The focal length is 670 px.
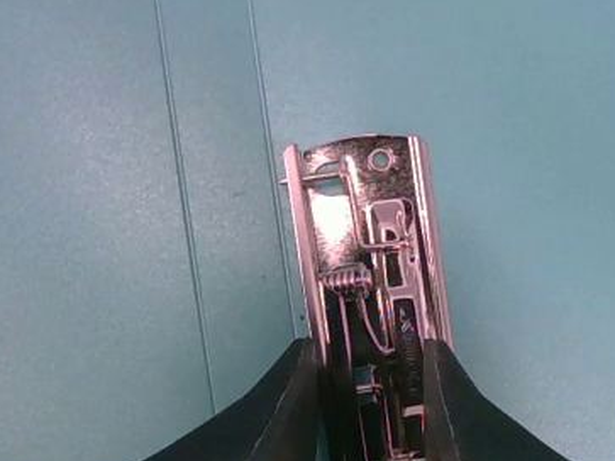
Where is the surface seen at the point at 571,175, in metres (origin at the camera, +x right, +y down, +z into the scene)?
(0.063, -0.013, 0.152)

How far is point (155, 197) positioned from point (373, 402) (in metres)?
0.067

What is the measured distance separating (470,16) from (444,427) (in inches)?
4.07

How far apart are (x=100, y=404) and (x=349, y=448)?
5.6 cm

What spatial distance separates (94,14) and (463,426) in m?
0.123

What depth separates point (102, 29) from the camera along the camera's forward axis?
0.518ft

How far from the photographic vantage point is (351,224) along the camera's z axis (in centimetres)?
14.6

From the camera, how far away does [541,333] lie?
0.492 ft

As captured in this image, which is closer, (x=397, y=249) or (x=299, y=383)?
(x=299, y=383)

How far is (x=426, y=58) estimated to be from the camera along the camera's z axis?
0.509ft

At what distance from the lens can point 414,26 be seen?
0.511 feet

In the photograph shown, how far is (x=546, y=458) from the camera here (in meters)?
0.078

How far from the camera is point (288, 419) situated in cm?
9.8

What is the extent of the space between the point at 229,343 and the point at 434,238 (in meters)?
0.052

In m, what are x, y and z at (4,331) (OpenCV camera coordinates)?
(-0.066, 0.022, 0.154)

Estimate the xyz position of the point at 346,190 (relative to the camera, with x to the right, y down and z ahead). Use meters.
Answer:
(0.009, -0.009, 0.146)

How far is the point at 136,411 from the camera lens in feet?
0.498

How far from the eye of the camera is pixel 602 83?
0.504ft

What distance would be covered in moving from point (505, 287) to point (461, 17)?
0.064m

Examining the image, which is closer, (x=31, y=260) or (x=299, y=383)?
(x=299, y=383)
